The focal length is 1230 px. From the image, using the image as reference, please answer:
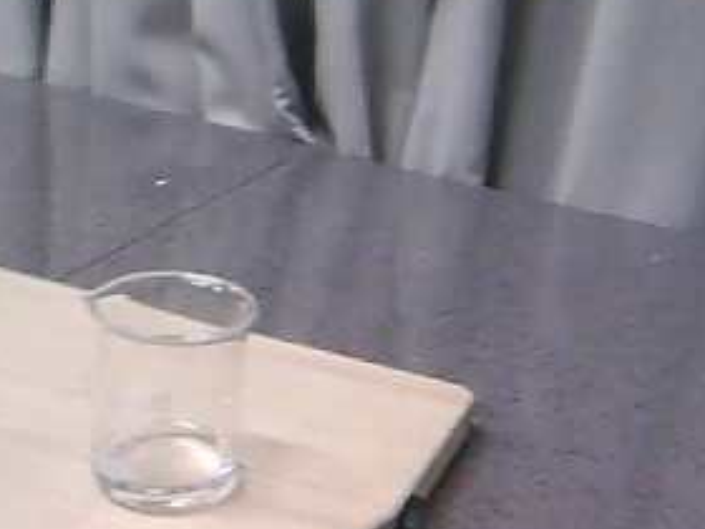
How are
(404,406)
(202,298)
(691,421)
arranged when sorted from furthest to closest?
(691,421), (404,406), (202,298)

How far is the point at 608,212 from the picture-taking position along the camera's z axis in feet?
2.520

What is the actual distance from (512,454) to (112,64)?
503mm

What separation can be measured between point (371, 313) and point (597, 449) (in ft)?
0.480

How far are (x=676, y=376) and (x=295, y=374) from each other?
0.184 metres

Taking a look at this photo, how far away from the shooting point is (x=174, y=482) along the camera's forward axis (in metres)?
0.381

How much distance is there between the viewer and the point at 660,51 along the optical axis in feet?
2.385

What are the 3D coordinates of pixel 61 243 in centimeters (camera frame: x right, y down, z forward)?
(-14.1, -1.0, 62.5)

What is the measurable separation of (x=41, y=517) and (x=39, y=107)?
0.511 m

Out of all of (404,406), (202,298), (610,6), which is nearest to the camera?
(202,298)

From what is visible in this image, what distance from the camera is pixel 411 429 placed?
43.9 cm

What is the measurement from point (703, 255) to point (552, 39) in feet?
0.548

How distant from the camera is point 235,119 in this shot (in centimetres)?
85.1

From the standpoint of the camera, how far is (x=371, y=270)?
0.634 meters

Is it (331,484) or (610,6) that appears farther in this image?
(610,6)

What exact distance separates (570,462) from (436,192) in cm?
32.8

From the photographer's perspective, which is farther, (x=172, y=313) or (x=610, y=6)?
(x=610, y=6)

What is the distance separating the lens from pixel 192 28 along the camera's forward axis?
85.6cm

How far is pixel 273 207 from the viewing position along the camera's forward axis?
2.309ft

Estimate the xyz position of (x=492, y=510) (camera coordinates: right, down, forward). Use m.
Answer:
(0.049, 0.086, 0.427)

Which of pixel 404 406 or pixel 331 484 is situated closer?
pixel 331 484

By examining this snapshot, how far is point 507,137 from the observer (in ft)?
2.609

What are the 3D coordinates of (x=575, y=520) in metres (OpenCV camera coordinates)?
(0.078, 0.090, 0.424)
